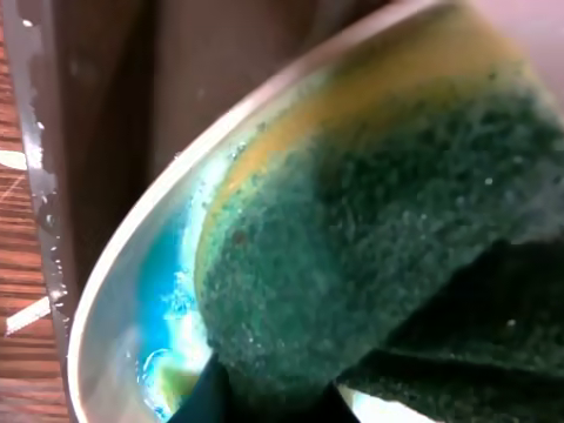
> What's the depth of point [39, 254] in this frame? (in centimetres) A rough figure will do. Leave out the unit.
8
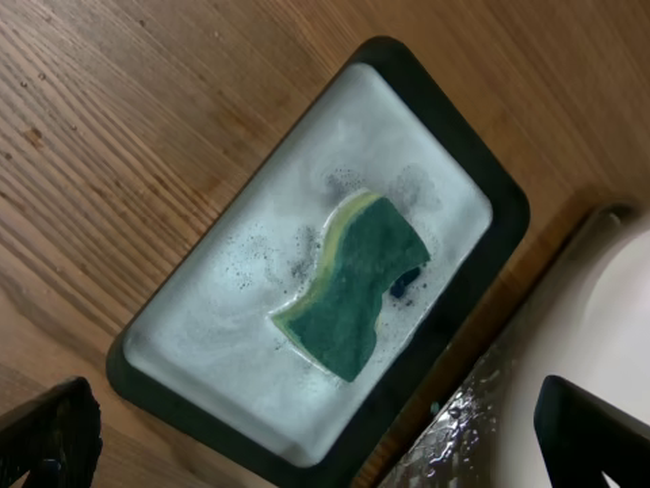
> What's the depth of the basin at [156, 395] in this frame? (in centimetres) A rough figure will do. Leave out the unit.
28
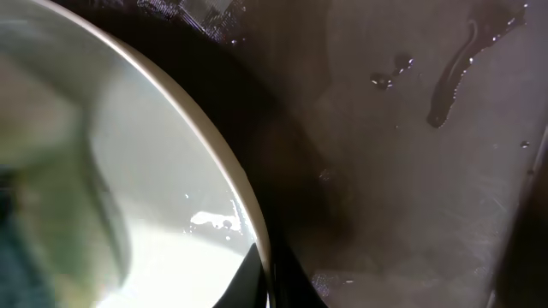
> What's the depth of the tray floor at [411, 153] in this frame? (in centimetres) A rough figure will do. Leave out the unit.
8
